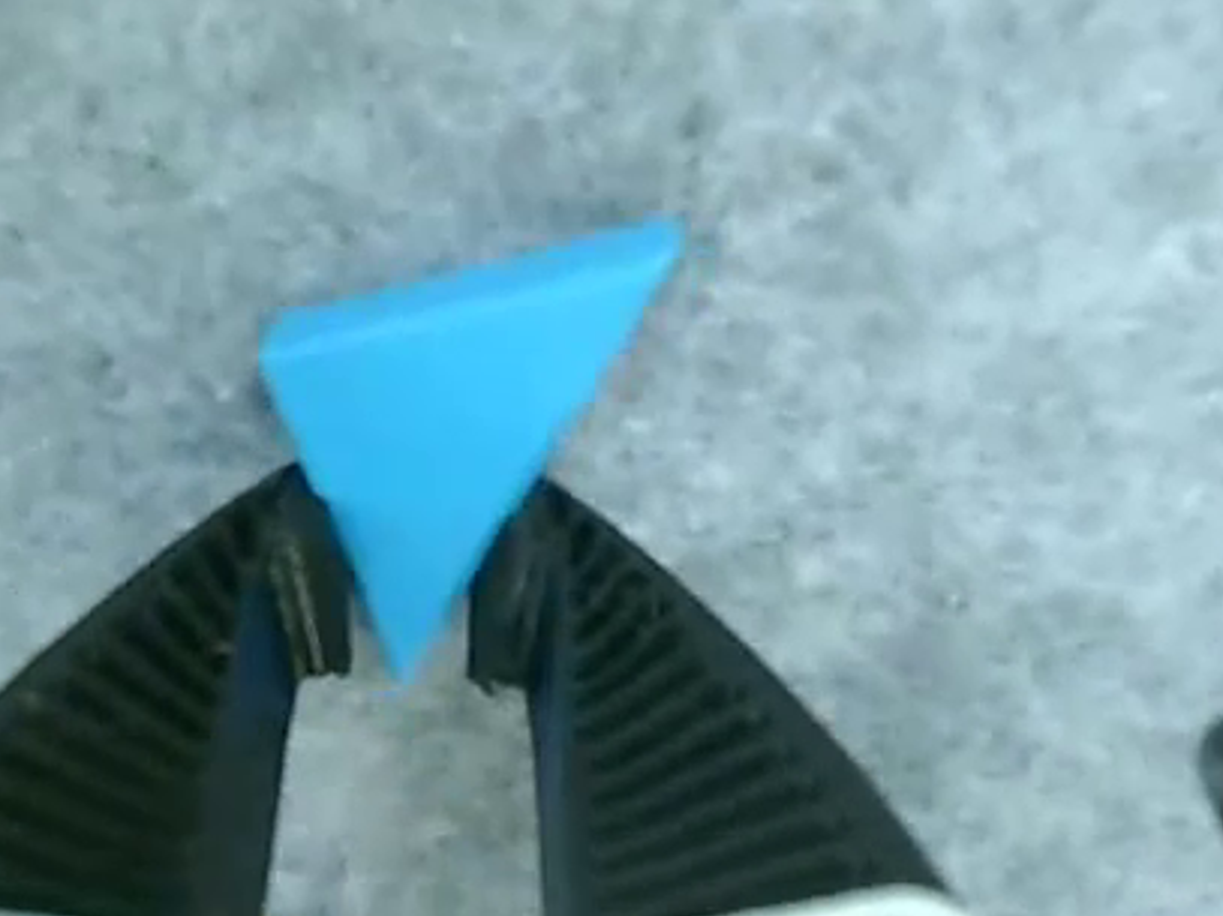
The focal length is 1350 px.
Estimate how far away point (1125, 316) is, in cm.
11.0
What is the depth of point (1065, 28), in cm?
10.2
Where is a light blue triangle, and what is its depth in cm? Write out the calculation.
Position in the image: (455, 394)
Edge pixels: (314, 304), (548, 457)
Span in pixels = √((548 - 314)² + (457 - 304)²) = 280 px
Actual span ≈ 2.3 cm
Distance = focal length · actual span / span in pixels = 1350 · 2.3 / 280 = 11.1 cm
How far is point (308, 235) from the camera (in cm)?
10.9
